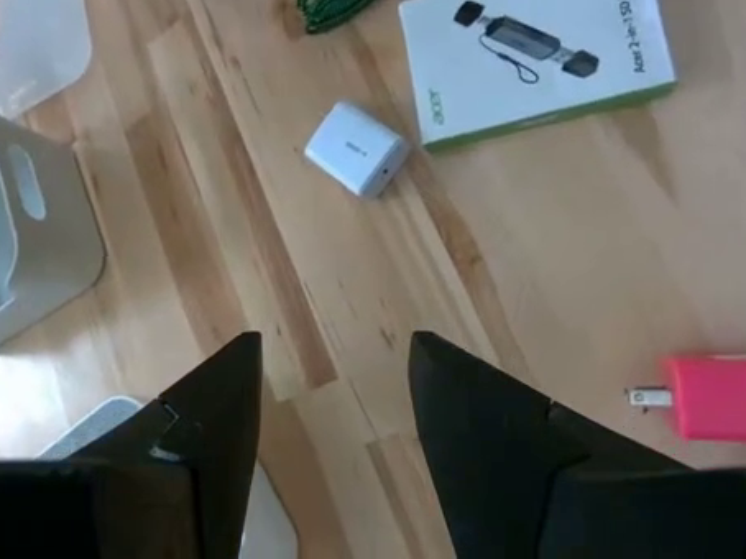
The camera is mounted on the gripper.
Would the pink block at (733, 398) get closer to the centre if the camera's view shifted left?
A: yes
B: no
B
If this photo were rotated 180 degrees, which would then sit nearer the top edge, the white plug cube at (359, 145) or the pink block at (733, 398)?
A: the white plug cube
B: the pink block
B
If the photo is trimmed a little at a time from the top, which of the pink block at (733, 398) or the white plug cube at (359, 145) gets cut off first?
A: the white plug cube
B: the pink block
A
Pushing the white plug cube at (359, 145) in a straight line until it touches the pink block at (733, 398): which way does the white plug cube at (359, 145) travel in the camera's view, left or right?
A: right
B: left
A
